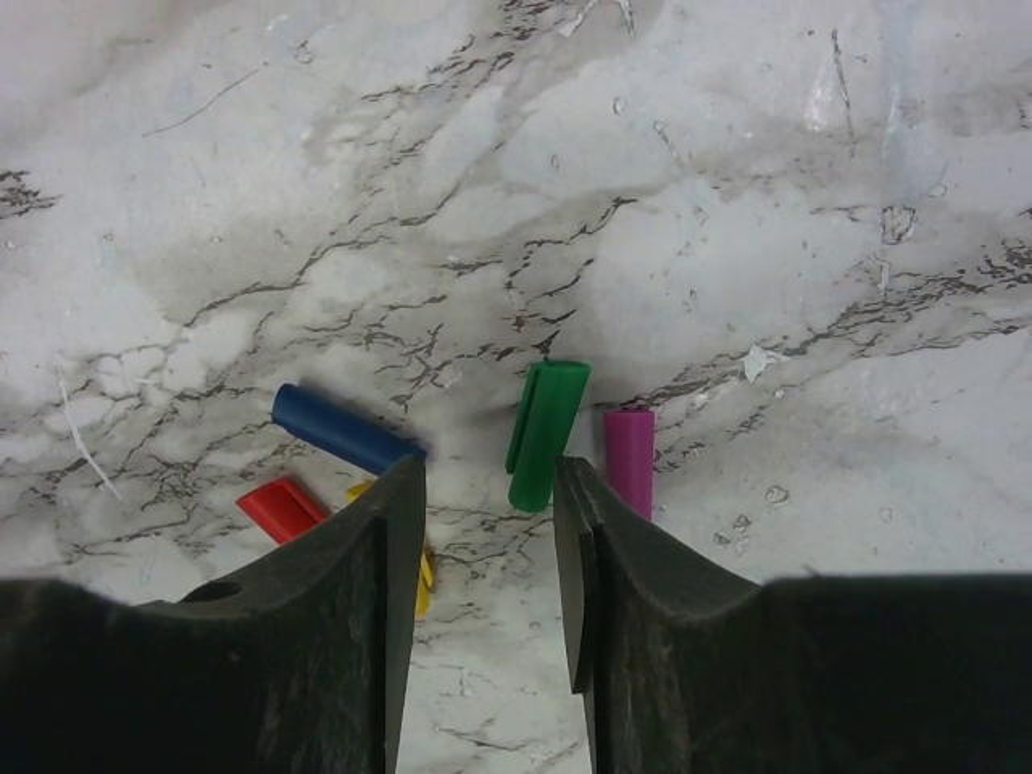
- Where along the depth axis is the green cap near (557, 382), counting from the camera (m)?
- 0.156 m.
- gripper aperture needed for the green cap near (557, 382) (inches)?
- 0.6 in.
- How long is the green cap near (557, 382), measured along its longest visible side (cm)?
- 4.1 cm.
